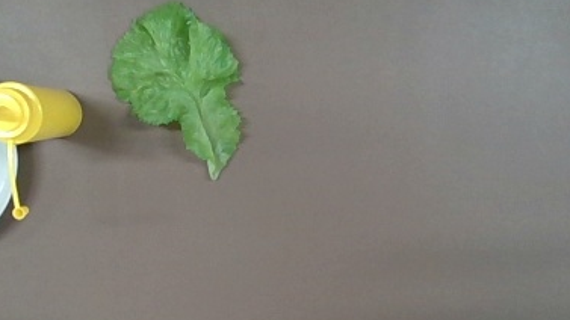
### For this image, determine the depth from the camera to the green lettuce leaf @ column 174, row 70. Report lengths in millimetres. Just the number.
572

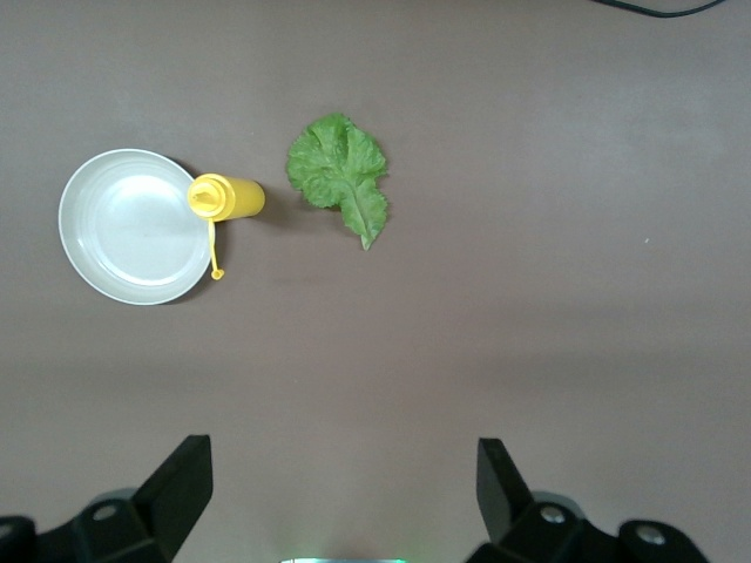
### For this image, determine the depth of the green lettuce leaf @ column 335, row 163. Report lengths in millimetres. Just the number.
576

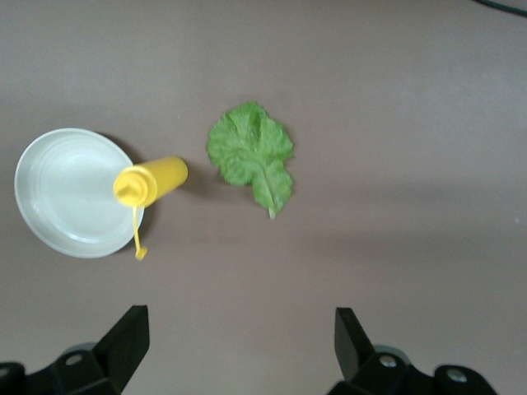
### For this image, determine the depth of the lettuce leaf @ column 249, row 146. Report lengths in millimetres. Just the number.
468

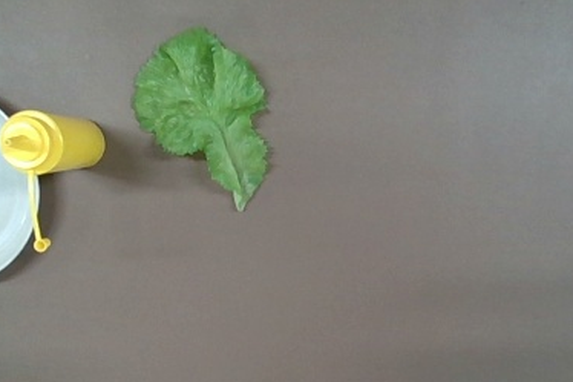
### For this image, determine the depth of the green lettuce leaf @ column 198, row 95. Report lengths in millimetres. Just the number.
565

